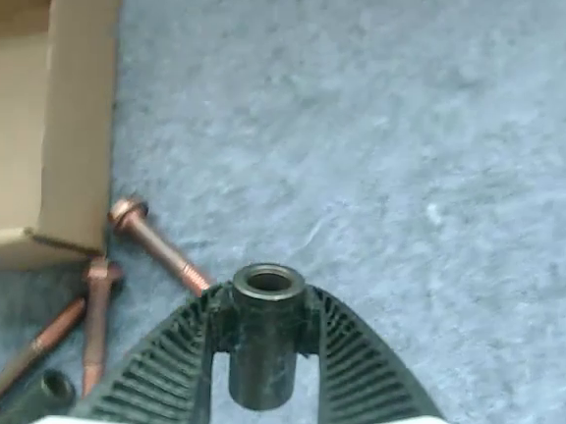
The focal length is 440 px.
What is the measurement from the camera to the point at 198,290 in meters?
0.197

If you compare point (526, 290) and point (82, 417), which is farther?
point (526, 290)

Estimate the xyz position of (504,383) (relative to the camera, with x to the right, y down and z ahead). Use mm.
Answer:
(87, 67, 173)

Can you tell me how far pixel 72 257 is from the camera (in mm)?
200

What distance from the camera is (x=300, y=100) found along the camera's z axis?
0.707ft

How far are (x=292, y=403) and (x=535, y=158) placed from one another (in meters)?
0.147

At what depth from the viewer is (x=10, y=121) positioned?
242 millimetres

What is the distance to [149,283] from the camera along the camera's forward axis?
0.210 metres

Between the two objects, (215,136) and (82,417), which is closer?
(82,417)

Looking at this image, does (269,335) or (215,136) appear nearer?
(269,335)

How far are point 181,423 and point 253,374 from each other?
4.0 cm

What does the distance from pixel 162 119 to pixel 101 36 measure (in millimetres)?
50

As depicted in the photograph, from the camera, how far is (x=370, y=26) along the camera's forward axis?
8.55 inches

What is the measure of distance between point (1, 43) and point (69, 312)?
0.162 metres

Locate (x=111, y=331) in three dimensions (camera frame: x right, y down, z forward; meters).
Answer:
(-0.079, 0.055, 0.208)

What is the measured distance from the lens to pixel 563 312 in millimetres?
175

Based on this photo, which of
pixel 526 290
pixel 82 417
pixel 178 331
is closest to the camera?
pixel 82 417

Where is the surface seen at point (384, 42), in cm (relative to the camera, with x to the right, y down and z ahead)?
(4.9, -8.2, 21.4)

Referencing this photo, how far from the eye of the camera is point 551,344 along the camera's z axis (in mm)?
173

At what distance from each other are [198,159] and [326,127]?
6.5 cm

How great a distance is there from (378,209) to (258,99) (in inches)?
3.17

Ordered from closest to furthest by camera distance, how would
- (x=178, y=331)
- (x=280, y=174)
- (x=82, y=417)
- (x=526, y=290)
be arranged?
(x=82, y=417), (x=178, y=331), (x=526, y=290), (x=280, y=174)

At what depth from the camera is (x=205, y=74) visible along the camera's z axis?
229 mm
